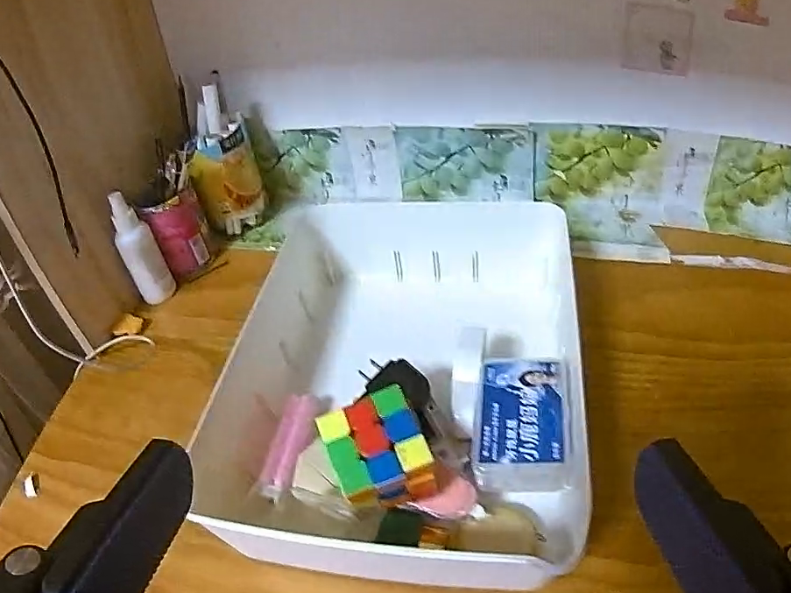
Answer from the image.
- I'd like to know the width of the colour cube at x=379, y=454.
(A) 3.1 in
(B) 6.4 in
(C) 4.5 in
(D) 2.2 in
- D
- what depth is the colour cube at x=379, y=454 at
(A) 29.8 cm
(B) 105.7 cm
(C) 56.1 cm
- A
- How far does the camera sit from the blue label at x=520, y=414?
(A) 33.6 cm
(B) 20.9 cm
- A
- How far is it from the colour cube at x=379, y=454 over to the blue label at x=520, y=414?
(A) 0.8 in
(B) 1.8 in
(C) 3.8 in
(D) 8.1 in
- C
